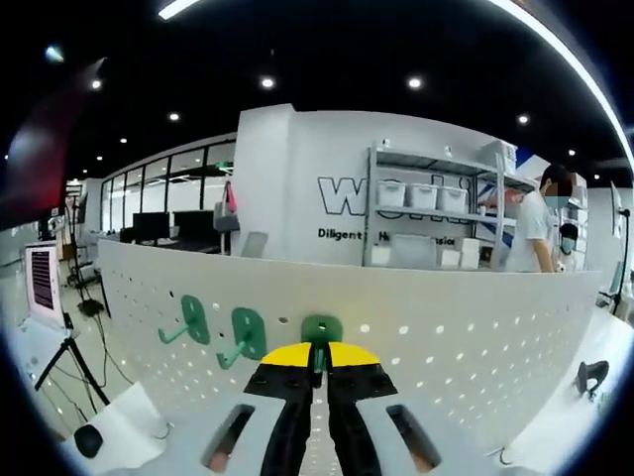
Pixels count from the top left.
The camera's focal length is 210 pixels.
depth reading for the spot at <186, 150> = 316 centimeters
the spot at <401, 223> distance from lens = 234 centimeters
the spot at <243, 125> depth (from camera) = 227 centimeters
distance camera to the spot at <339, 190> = 246 centimeters
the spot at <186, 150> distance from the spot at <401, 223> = 398 centimeters
